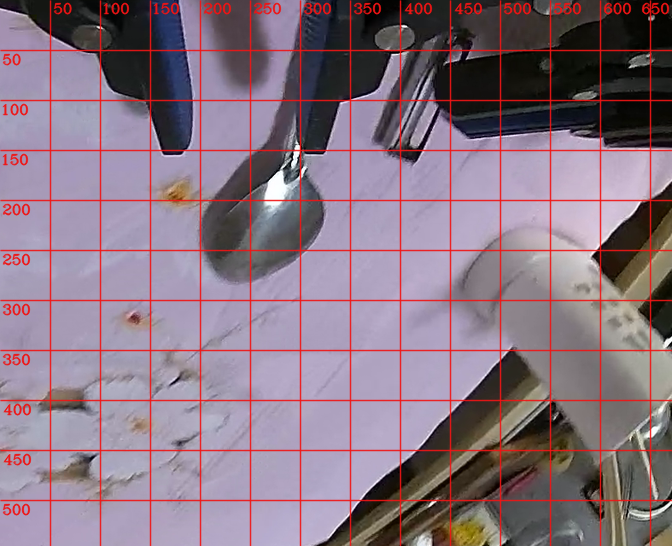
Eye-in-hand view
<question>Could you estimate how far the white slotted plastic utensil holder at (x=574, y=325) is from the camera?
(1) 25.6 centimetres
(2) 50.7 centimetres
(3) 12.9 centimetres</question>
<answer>1</answer>
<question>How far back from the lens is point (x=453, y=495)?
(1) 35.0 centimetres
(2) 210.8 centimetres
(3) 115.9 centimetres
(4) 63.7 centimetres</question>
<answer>4</answer>
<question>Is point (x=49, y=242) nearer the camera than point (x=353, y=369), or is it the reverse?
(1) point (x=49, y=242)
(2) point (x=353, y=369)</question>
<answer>1</answer>
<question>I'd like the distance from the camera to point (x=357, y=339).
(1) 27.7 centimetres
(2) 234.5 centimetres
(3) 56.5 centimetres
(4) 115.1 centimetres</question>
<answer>1</answer>
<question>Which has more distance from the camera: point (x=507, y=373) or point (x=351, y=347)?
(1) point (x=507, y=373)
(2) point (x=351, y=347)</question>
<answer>1</answer>
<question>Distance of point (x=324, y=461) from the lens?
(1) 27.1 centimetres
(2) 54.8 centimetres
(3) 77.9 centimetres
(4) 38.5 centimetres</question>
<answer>4</answer>
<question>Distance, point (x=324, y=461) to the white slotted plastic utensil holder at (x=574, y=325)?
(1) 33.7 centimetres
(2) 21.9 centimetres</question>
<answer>2</answer>
